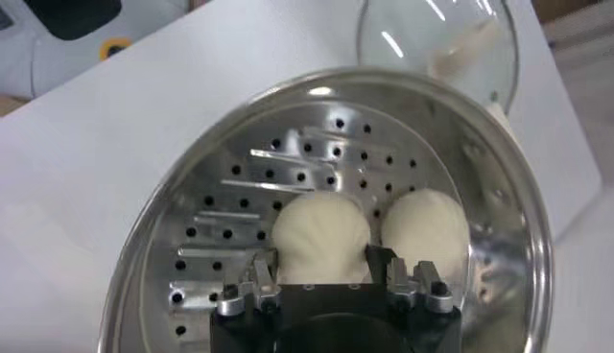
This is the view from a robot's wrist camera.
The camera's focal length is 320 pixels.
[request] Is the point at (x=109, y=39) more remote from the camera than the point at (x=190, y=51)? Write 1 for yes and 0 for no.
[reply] 1
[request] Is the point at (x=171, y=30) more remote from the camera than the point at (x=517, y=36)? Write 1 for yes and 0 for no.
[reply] 0
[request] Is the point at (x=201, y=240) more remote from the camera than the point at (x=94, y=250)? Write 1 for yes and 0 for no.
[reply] 0
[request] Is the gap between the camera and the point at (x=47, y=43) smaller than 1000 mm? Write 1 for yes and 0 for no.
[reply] 1
